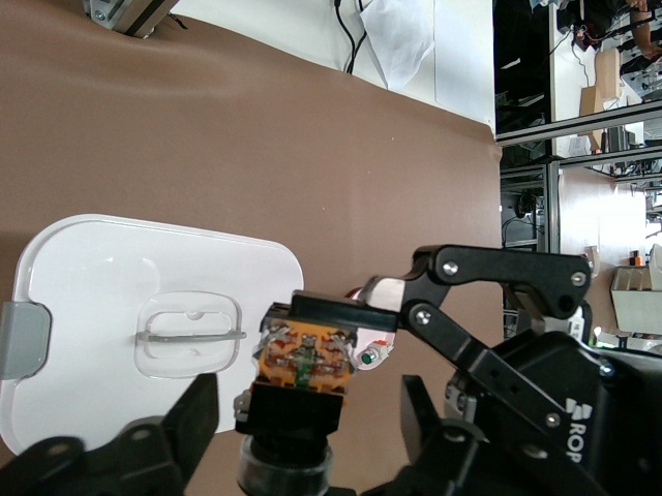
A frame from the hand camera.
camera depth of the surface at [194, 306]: 45.6 centimeters.
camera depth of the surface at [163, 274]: 43.1 centimeters.
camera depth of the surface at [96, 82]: 52.1 centimeters.
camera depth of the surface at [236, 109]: 66.8 centimeters.
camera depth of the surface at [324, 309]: 11.9 centimeters.
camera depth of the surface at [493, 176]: 136.5 centimeters.
